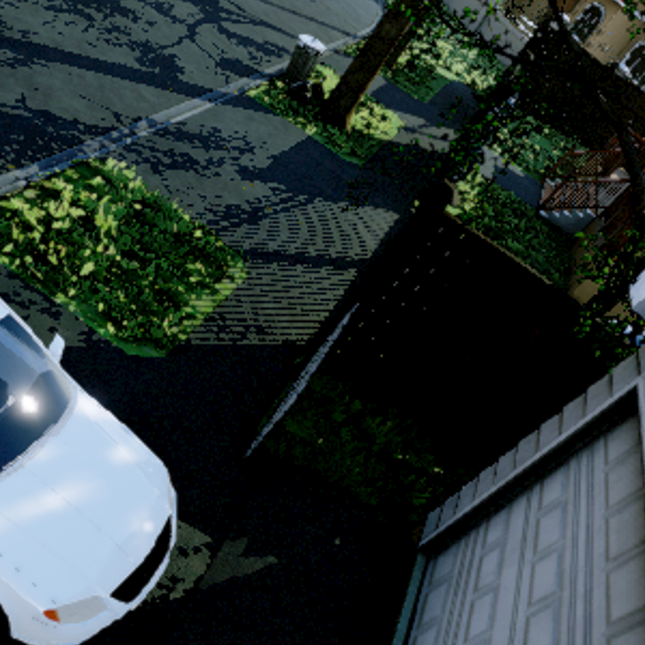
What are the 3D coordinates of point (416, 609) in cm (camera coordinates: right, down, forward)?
(78, 252, 594)

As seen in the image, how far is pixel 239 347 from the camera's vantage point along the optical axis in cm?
819

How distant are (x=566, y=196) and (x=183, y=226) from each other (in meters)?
12.5

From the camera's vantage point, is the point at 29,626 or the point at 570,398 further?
the point at 570,398

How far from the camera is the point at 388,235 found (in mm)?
12827

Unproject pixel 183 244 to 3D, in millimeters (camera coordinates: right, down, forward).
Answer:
(-1902, -1016, 9173)

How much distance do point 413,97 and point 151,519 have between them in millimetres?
17525

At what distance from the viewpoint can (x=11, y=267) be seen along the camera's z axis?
23.3 ft

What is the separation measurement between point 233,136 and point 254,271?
395 cm

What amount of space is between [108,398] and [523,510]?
3833 mm

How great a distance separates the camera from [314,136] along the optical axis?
47.4ft

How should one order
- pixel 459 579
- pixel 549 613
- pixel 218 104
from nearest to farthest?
pixel 549 613 < pixel 459 579 < pixel 218 104

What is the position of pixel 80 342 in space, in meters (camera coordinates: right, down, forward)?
(-2.52, 0.21, 6.81)

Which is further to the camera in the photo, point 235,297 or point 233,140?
point 233,140

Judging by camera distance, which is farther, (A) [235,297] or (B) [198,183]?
(B) [198,183]

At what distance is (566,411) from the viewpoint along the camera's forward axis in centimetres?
599

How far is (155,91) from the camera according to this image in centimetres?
1222

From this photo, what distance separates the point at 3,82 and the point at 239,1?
10.2m

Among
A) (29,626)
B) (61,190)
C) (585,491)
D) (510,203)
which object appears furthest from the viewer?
(510,203)

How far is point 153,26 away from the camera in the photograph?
46.7 feet

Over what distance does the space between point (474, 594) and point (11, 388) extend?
4.08 meters

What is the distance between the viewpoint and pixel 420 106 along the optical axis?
19.9 m

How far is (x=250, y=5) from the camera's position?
18744 millimetres
